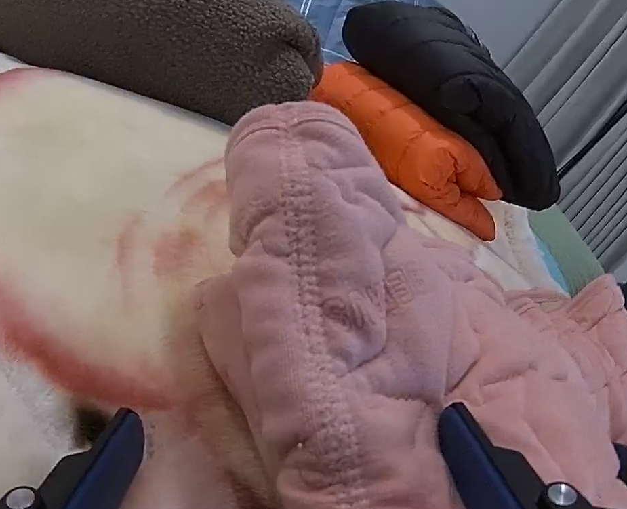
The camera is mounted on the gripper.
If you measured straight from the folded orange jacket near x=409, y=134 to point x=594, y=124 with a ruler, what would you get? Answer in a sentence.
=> It comes to 1.214m.
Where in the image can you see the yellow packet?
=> I don't see a yellow packet.
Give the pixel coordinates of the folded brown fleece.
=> x=124, y=7
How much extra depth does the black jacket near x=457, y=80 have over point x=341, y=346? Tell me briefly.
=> Looks like 0.312m.
